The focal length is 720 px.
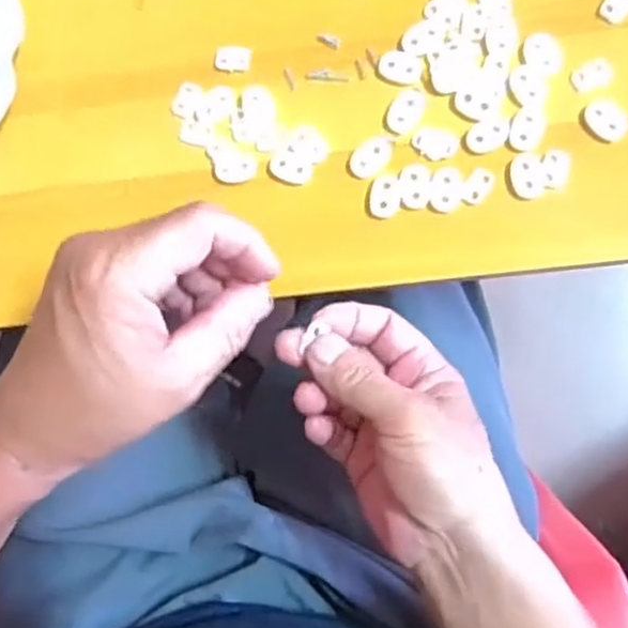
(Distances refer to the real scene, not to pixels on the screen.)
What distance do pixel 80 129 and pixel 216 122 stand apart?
8.2 cm

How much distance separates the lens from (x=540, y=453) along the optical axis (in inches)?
37.46

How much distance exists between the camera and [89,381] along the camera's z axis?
10.85 inches

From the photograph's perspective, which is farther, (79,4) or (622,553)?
(622,553)

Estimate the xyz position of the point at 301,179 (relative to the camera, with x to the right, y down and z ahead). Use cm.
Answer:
(-0.7, -7.3, 39.0)

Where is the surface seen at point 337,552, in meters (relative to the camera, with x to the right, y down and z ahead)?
(0.014, 0.143, 0.427)

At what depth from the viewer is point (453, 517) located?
305 millimetres

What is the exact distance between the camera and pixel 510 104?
14.95 inches

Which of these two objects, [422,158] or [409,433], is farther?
[422,158]

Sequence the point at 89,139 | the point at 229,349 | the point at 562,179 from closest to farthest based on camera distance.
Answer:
the point at 229,349, the point at 562,179, the point at 89,139

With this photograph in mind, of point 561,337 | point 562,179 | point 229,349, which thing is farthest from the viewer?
point 561,337

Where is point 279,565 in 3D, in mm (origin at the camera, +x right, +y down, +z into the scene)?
(-21, 153, 435)

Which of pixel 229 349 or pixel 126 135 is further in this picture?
pixel 126 135

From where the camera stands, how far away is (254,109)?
398 mm

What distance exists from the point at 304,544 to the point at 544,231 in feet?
0.742

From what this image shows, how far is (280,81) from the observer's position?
0.399m

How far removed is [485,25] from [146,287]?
0.783 feet

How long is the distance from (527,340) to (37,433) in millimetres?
791

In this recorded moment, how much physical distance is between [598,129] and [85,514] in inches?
15.44

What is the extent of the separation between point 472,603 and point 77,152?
0.317 m

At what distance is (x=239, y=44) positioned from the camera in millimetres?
404

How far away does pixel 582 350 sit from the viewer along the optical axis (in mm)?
925

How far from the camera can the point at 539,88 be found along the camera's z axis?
0.381 m
